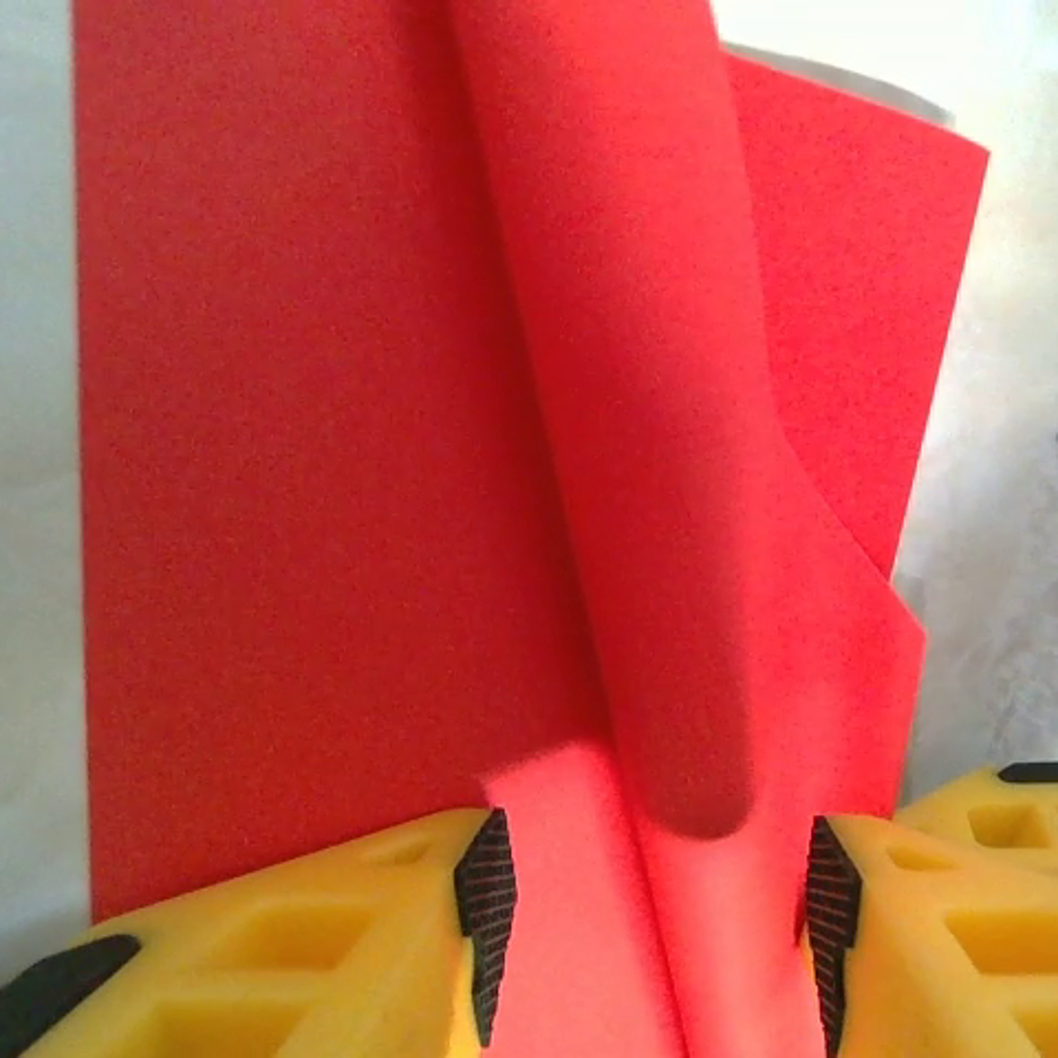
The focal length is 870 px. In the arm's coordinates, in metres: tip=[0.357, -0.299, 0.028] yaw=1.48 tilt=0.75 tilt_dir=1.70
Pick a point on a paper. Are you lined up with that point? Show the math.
Paper: at (512, 441)
Going straight down, the gripper lands at: (598, 809)
Error right in the image ≈ -0.010 m
Error up in the image ≈ 0.045 m
Image right, in the arm's axes = (cos(yaw), sin(yaw)) = (cos(1.48), sin(1.48)) = (0.091, 0.996)
Image up, in the arm's axes = (-sin(yaw), cos(yaw)) = (-0.996, 0.091)
Move = error right × image right + error up × image up = -0.010 × (0.091, 0.996) + 0.045 × (-0.996, 0.091) = (-0.046, -0.006) m
Goal = tip + move = (0.357, -0.299) + (-0.046, -0.006) = (0.311, -0.305) m
Distance to move = √((-0.046)² + (-0.006)²) = 0.046 m
Lined up (within 0.02 m)? 0.046 ≥ 0.02, so no
